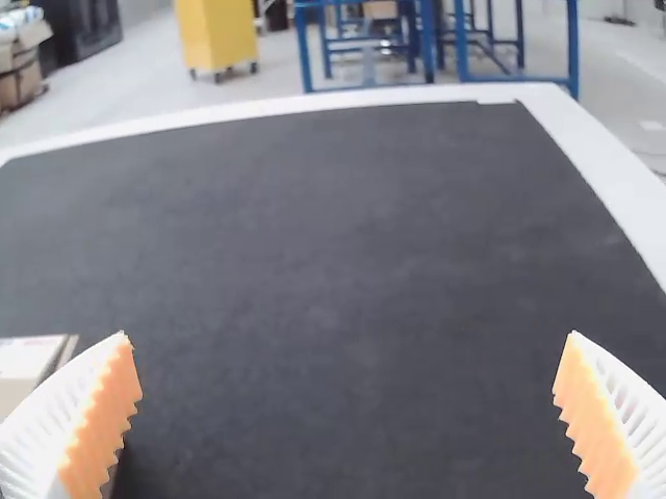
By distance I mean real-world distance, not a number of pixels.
1. Find the distance between the spot at (x=79, y=347) and the spot at (x=322, y=112).
Best guess: 63.2 centimeters.
2. camera to the spot at (x=224, y=84) distance pls
About 452.0 centimeters from the camera.
3. How far apart are the spot at (x=247, y=54) and the spot at (x=193, y=156) in real space, point to point?
About 424.2 centimeters, straight-line.
4. What distance is the spot at (x=157, y=48) from the camera at?
Estimated at 664.8 centimeters.
5. Looking at this photo, would you say the spot at (x=193, y=156) is nearer to the camera than the spot at (x=247, y=54)? Yes or no?
Yes.
6. The spot at (x=322, y=112) farther than the spot at (x=79, y=347) by?
Something like 50.7 centimeters.
7. At what distance from the camera does the spot at (x=104, y=293) appear?
Its depth is about 51.1 centimeters.
